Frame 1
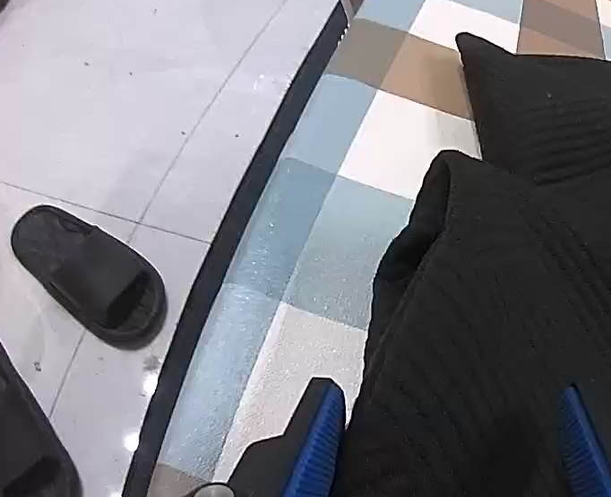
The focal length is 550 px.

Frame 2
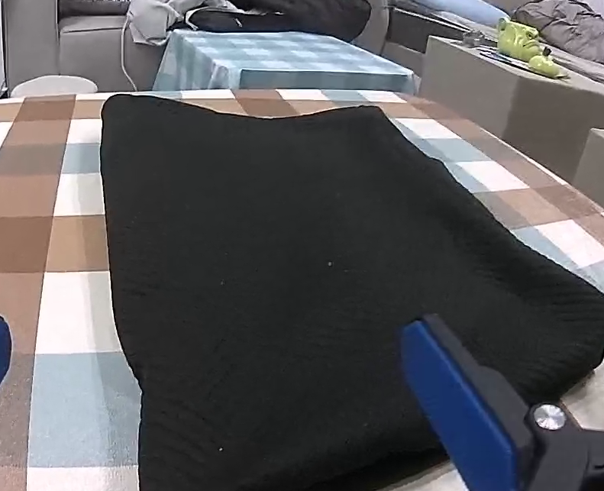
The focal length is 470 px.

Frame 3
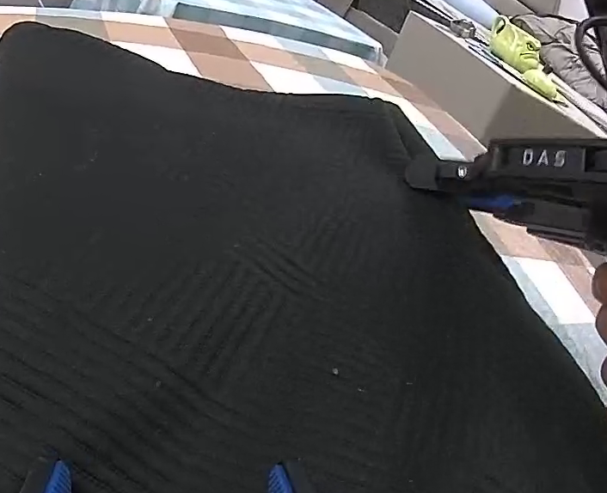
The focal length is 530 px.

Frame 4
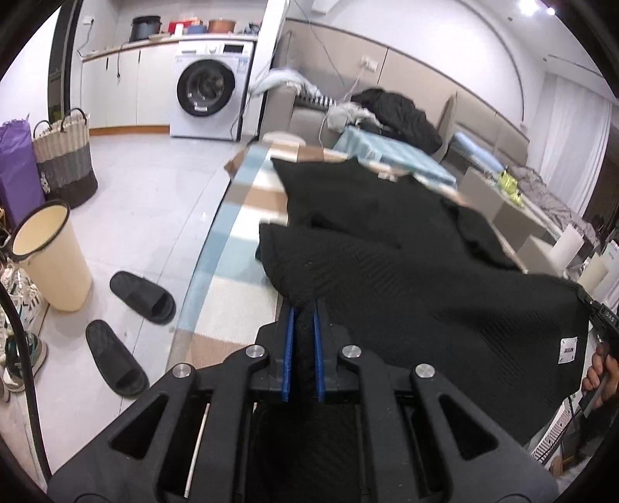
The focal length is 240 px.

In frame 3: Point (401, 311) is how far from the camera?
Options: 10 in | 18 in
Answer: 10 in
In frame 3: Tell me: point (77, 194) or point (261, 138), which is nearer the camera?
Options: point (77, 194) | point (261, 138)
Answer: point (77, 194)
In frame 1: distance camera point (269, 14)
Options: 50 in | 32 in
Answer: 50 in
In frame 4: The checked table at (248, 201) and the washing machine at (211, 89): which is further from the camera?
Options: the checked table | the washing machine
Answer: the washing machine
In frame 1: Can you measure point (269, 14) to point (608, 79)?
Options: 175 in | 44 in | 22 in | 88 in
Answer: 44 in
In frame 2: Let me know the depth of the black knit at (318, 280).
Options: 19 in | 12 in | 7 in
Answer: 12 in
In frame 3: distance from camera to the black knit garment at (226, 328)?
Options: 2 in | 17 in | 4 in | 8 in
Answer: 8 in
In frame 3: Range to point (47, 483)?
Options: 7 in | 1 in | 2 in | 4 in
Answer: 4 in
